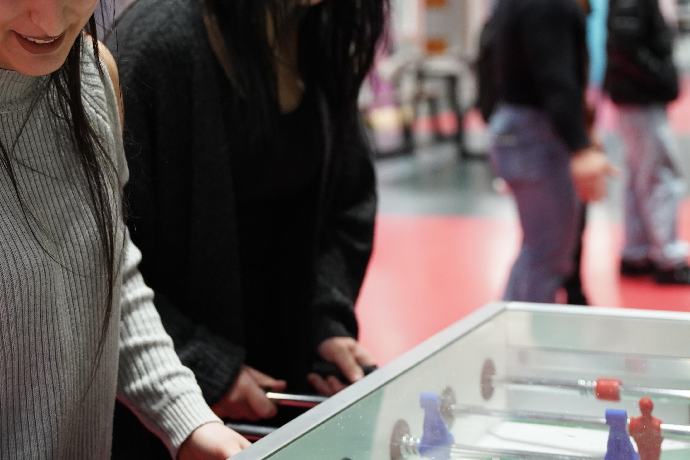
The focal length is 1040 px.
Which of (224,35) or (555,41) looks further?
(555,41)

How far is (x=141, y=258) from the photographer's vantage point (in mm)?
1567

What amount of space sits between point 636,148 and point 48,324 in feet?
14.2

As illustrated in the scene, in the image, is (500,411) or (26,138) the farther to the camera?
(500,411)

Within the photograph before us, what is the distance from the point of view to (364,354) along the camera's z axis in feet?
5.99

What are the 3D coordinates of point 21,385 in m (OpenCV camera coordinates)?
(-0.35, 0.17, 1.14)

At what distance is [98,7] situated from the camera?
173 cm

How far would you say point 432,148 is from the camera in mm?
10384

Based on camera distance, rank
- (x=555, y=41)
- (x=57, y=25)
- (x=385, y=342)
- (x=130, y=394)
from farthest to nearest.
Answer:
(x=385, y=342)
(x=555, y=41)
(x=130, y=394)
(x=57, y=25)

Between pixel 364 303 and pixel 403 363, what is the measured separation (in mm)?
3644

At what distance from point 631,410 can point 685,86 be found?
15533 mm

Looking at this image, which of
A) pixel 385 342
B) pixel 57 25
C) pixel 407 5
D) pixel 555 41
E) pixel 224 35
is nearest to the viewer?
pixel 57 25

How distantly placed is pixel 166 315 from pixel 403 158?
324 inches

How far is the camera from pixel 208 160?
1595 millimetres

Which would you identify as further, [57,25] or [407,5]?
[407,5]

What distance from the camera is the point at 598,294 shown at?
505 cm

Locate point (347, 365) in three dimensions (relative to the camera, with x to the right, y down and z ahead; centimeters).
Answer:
(0, 23, 177)

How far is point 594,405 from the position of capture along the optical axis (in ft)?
5.20

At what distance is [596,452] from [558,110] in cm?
221

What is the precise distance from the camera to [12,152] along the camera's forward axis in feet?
3.72

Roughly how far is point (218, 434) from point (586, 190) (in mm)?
2437

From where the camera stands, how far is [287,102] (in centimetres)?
180

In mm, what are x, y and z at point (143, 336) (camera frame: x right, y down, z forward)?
(-265, 140, 1381)
